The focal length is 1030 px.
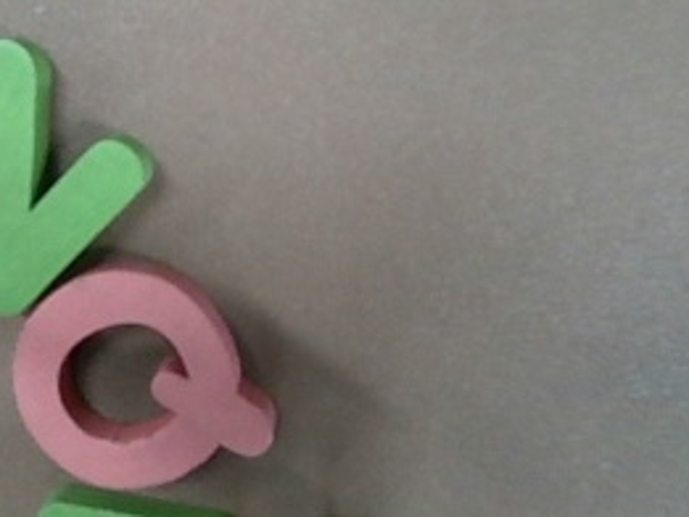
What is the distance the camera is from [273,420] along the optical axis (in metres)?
0.151

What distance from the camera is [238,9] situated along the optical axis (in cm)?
14.4

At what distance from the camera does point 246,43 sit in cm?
14.5

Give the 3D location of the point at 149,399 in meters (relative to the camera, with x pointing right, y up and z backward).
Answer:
(-0.030, -0.021, -0.154)

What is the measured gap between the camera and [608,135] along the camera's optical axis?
0.494 feet

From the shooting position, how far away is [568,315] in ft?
0.510

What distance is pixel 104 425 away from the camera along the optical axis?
0.151 metres

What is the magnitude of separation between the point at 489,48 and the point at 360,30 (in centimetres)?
1.8

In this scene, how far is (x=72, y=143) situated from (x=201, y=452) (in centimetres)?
4.9

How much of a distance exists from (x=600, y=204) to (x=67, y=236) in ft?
0.249

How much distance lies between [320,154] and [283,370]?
0.033 meters

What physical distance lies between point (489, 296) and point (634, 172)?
0.087 ft

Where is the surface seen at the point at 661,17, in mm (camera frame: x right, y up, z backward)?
(43, 33, -148)

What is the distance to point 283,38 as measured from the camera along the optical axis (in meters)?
0.145

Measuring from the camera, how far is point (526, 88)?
0.487 ft

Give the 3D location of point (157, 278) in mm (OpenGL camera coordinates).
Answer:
(-27, -3, -143)

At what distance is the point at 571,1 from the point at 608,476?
0.069m

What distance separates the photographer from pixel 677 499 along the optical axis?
16.2 centimetres
